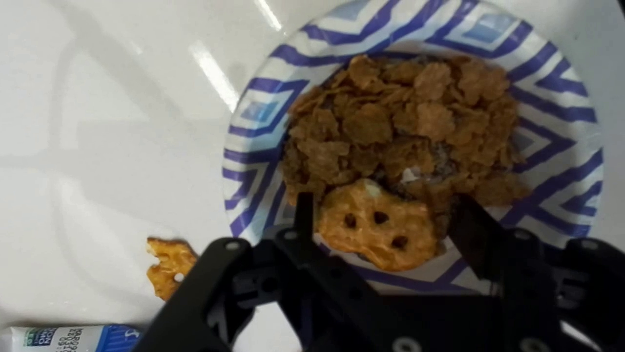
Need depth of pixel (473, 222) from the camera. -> 142 millimetres
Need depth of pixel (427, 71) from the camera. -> 141 millimetres
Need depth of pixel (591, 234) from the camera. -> 178 millimetres
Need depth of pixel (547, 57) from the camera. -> 132 millimetres
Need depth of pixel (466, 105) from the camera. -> 148 millimetres
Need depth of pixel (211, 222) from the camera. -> 186 millimetres
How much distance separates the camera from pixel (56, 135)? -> 183 millimetres
